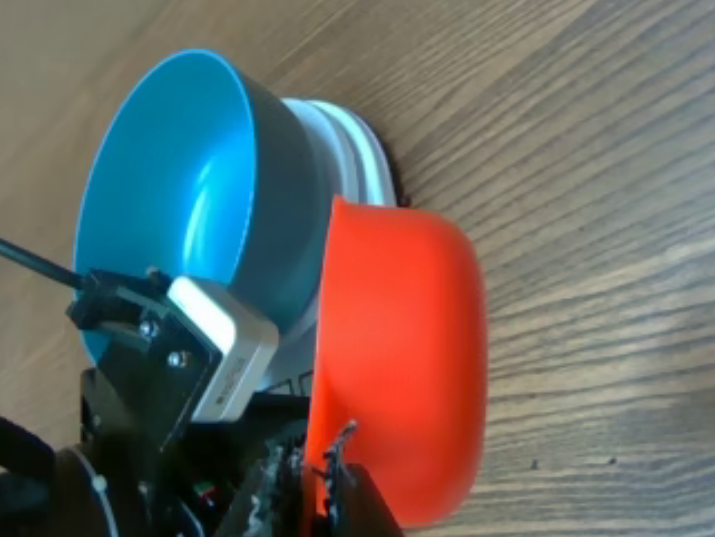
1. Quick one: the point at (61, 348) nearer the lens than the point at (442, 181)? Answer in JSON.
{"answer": false}
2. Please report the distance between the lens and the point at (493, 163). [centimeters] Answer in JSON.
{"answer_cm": 34.1}
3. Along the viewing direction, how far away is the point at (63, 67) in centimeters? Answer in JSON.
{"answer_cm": 68.2}
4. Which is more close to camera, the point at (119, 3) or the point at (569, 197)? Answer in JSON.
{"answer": "point at (569, 197)"}
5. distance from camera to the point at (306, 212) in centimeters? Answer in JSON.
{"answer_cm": 32.3}
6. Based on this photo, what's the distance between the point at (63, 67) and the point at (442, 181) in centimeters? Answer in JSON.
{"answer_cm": 48.4}
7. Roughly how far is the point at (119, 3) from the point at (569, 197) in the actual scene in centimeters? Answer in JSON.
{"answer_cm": 47.2}
